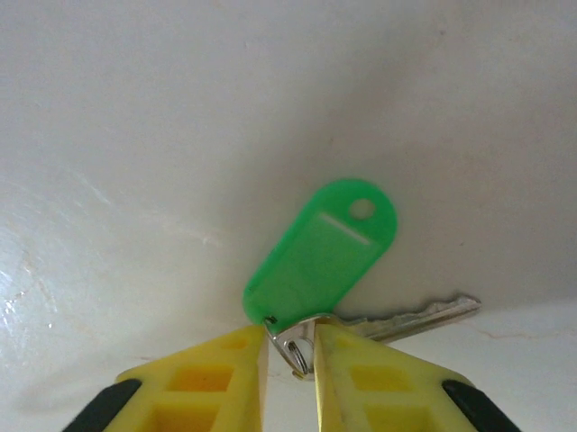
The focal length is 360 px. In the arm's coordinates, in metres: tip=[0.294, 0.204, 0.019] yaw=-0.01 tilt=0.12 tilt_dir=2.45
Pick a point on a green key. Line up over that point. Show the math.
Green key: pixel (345, 229)
Going straight down, the gripper lands at: (292, 336)
Offset right in the picture: about 0.013 m
Offset up in the picture: about 0.033 m
Picture right, in the arm's axes = (cos(yaw), sin(yaw)) = (cos(-0.01), sin(-0.01)) = (1.000, -0.010)
Picture up, in the arm's axes = (-sin(yaw), cos(yaw)) = (0.010, 1.000)
Move = offset right * picture right + offset up * picture up = 0.013 * (1.000, -0.010) + 0.033 * (0.010, 1.000) = (0.013, 0.033) m
Goal = tip + move = (0.294, 0.204) + (0.013, 0.033) = (0.307, 0.237) m
Length of the move = sqrt(0.013^2 + 0.033^2) = 0.035 m
Lined up to begin with (within 0.02 m)? 0.035 >= 0.02, so no
